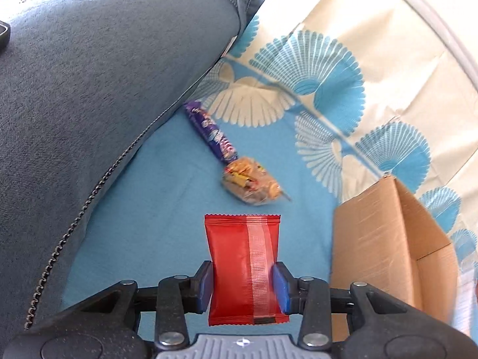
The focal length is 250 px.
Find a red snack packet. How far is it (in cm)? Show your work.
Position in the image: (242, 243)
Opposite edges: (244, 215), (248, 324)
Apparent size = √((248 − 244)² + (324 − 215)²) = 109 px
Actual size ≈ 6.8 cm
Distance from the camera = focal length × actual size ÷ apparent size = 250 × 6.8 ÷ 109 = 15.6 cm
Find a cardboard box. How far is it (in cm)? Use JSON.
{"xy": [388, 243], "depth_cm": 27.1}
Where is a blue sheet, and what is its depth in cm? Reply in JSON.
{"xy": [145, 234], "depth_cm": 24.0}
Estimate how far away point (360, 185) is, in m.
0.521
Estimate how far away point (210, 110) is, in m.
0.376
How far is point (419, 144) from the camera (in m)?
0.502
